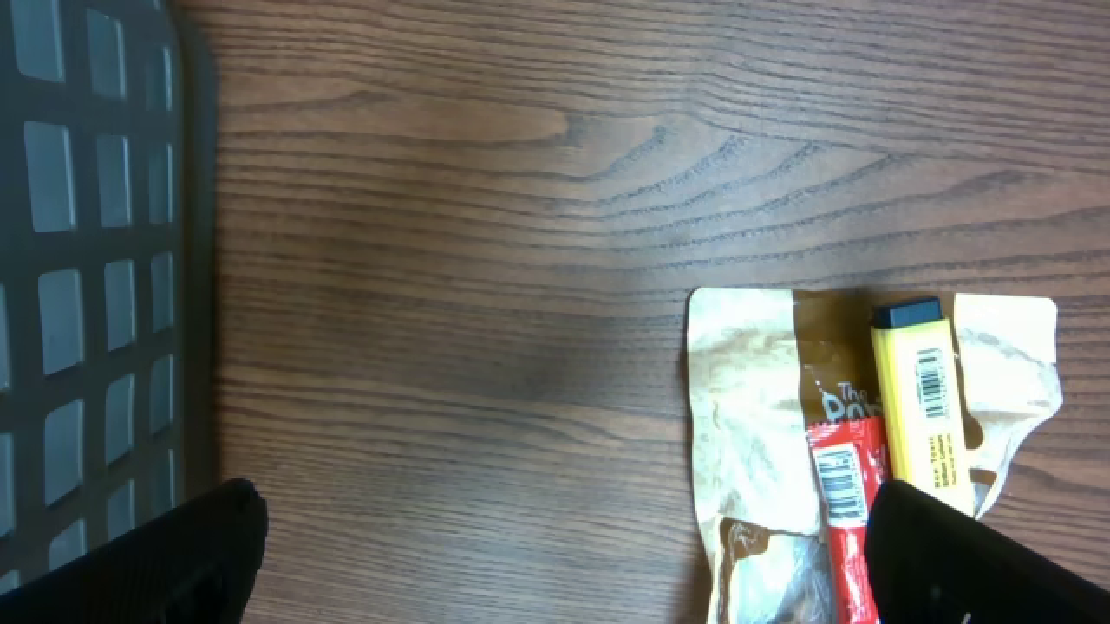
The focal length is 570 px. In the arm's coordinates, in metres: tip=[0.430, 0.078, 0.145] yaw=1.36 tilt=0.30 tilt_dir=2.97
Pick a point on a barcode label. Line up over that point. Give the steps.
Barcode label: at (930, 357)
Going straight down, the gripper lands at: (557, 335)
Gap right in the picture ~ 0.136 m
Gap up in the picture ~ 0.001 m
Picture right, in the arm's axes = (cos(yaw), sin(yaw)) = (cos(1.36), sin(1.36)) = (0.209, 0.978)
Picture up, in the arm's axes = (-sin(yaw), cos(yaw)) = (-0.978, 0.209)
Move = gap right * picture right + gap up * picture up = 0.136 * (0.209, 0.978) + 0.001 * (-0.978, 0.209) = (0.027, 0.133) m
New position = tip + move = (0.430, 0.078) + (0.027, 0.133) = (0.457, 0.211) m
Length of the move = sqrt(0.027**2 + 0.133**2) = 0.136 m
Lined up to begin with (within 0.02 m)? 0.136 >= 0.02, so no
